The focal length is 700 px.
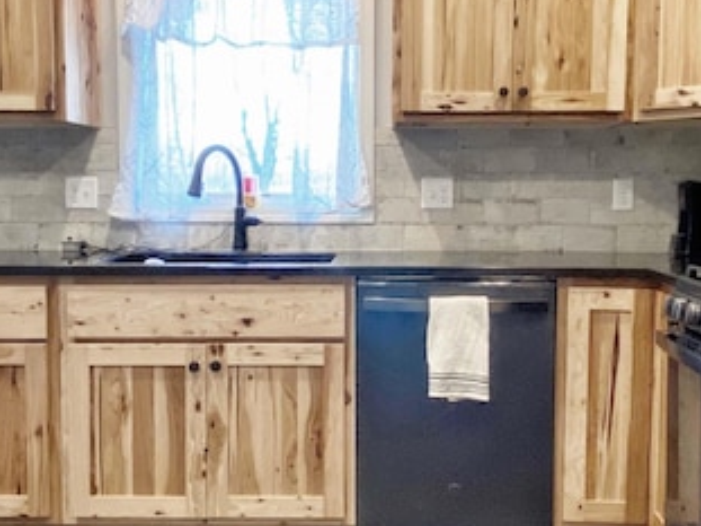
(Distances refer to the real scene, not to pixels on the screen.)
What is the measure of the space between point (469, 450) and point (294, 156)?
4.04 feet

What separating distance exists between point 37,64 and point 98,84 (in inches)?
13.3

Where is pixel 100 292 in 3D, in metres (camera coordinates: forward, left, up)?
(2.22, 0.78, -0.09)

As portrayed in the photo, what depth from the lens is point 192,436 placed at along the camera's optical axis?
226 centimetres

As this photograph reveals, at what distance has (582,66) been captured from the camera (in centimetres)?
231

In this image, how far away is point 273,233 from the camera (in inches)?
107

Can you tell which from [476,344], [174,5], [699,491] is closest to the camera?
[699,491]

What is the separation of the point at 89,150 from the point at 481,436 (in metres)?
1.78

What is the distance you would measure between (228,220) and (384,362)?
35.5 inches

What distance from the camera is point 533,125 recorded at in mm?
2506

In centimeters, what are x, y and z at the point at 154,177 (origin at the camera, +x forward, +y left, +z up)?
(270, 76, 34)

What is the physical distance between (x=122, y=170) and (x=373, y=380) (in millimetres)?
1282

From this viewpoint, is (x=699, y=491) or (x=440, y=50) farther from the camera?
(x=440, y=50)

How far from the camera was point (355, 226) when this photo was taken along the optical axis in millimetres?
2709

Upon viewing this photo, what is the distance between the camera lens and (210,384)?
2244 mm

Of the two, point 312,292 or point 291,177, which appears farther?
point 291,177

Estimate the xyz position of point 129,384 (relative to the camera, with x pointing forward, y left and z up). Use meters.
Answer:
(2.26, 0.70, -0.38)

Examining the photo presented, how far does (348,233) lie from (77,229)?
3.45 ft

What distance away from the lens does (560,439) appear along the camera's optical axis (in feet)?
7.42

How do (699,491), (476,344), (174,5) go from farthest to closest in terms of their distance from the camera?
(174,5), (476,344), (699,491)

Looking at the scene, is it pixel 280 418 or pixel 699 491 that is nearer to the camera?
pixel 699 491

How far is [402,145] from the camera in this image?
8.76 feet

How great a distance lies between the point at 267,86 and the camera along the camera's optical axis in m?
2.65
